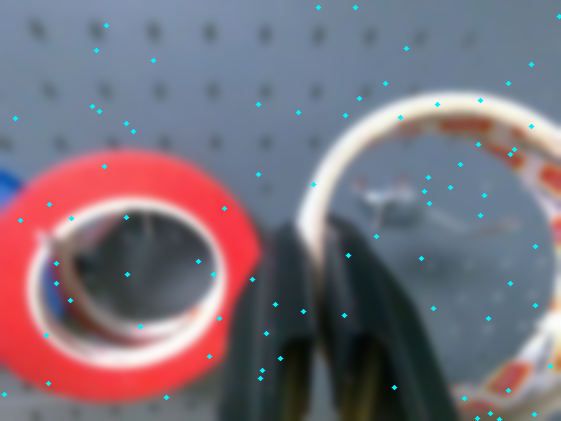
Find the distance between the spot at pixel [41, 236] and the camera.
The spot at pixel [41, 236] sits 13.0 cm from the camera.
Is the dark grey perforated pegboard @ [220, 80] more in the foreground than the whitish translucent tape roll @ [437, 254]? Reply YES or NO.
YES
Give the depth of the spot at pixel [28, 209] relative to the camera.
The spot at pixel [28, 209] lies at roughly 12.7 cm from the camera.
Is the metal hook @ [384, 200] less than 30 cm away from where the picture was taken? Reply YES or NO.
YES
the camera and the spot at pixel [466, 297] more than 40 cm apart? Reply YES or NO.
NO
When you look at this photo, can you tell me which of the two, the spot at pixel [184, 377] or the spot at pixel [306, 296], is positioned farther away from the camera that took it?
Given the spot at pixel [184, 377] and the spot at pixel [306, 296], the farther one from the lens is the spot at pixel [184, 377].
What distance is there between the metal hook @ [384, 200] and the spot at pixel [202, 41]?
Measured point to point, the metal hook @ [384, 200] and the spot at pixel [202, 41] are 11.7 cm apart.
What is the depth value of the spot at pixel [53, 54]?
In camera coordinates, the spot at pixel [53, 54] has a depth of 14.9 cm.
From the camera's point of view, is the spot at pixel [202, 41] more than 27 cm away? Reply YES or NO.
NO
